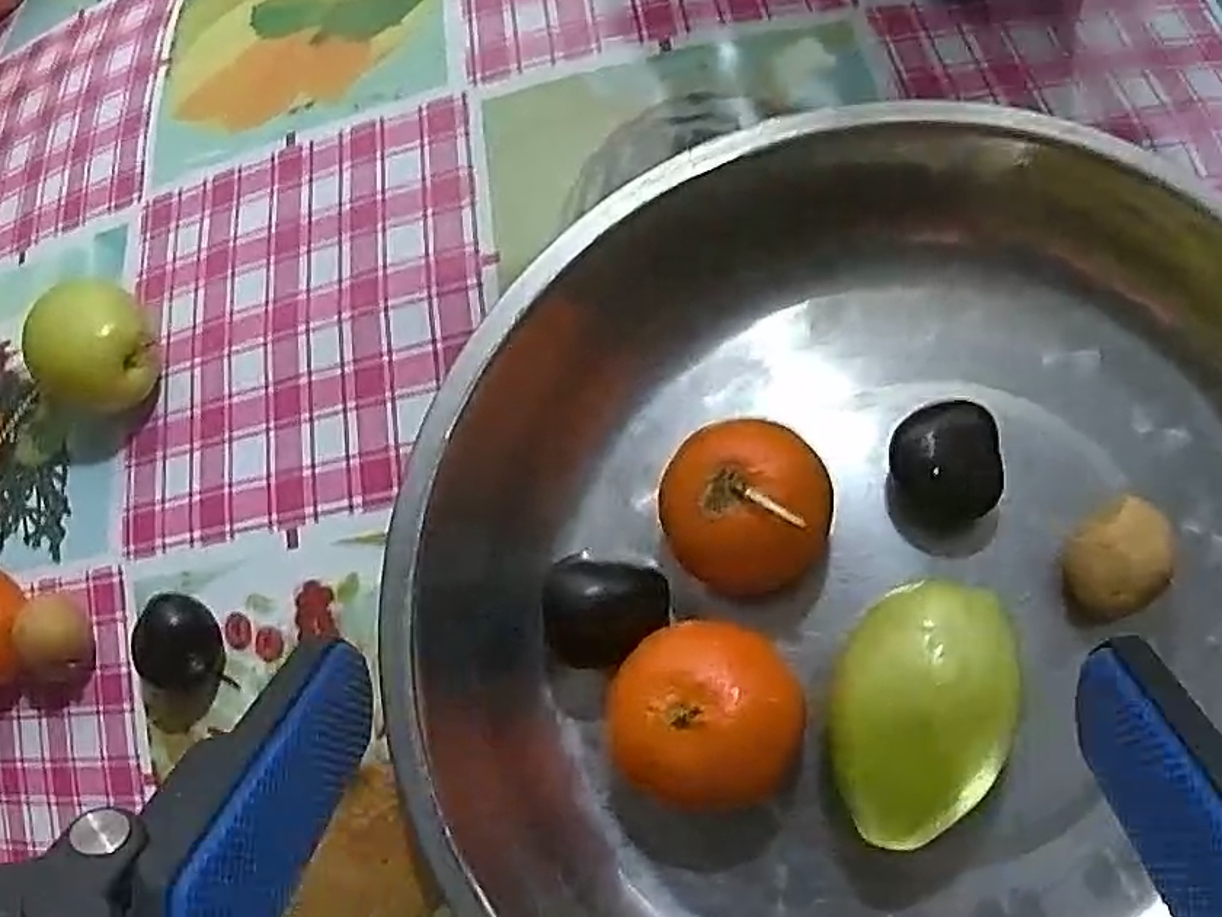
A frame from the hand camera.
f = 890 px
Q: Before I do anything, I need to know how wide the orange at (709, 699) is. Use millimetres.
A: 38 millimetres
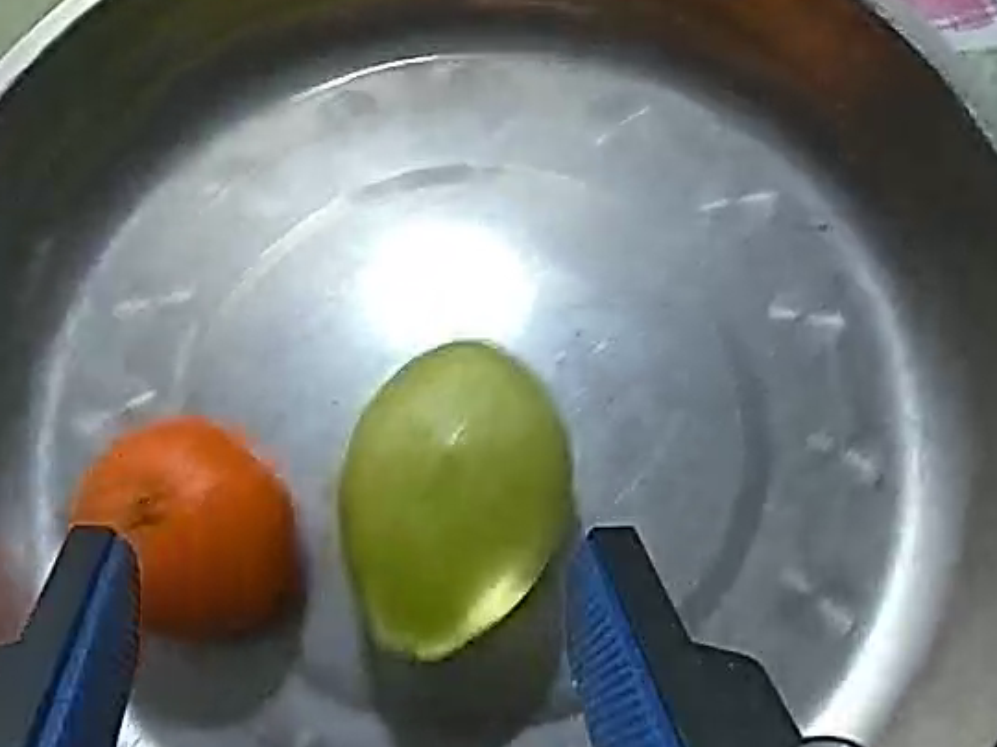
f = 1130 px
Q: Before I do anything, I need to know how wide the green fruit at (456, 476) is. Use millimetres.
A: 39 millimetres
